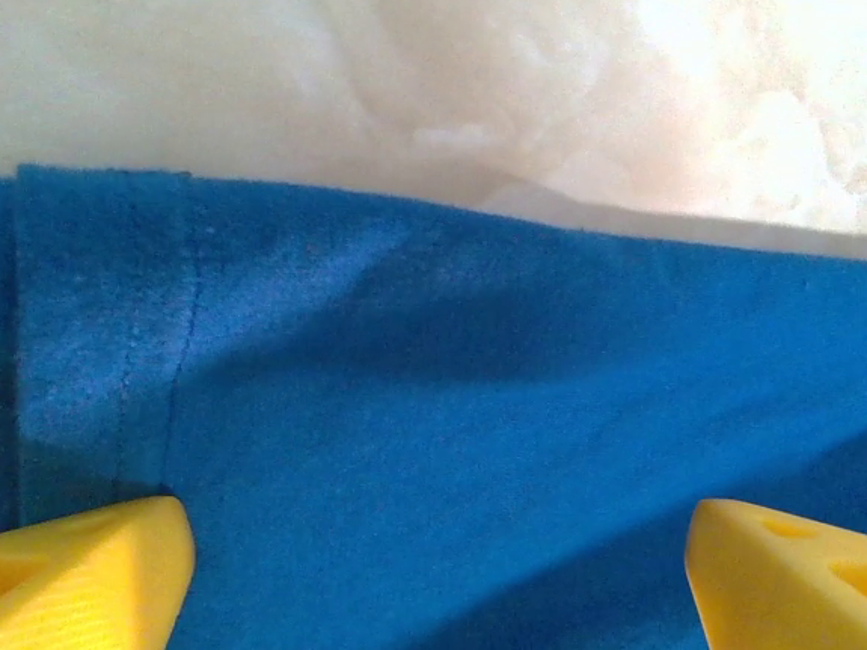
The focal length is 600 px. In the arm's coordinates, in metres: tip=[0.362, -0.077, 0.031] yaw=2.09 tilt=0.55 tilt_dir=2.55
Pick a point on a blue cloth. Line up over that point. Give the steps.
Blue cloth: at (441, 430)
Where the gripper would land: (397, 489)
Offset right in the image ≈ 0.008 m
Offset up in the image ≈ 0.010 m
Image right, in the arm's axes = (cos(yaw), sin(yaw)) = (cos(2.09), sin(2.09)) = (-0.496, 0.868)
Image up, in the arm's axes = (-sin(yaw), cos(yaw)) = (-0.868, -0.496)
Move = offset right × image right + offset up × image up = 0.008 × (-0.496, 0.868) + 0.010 × (-0.868, -0.496) = (-0.013, 0.002) m
Target = tip + move = (0.362, -0.077) + (-0.013, 0.002) = (0.349, -0.075) m
Distance to move = √((-0.013)² + 0.002²) = 0.013 m
Lined up before the move (within 0.02 m)? 0.013 < 0.02, so yes
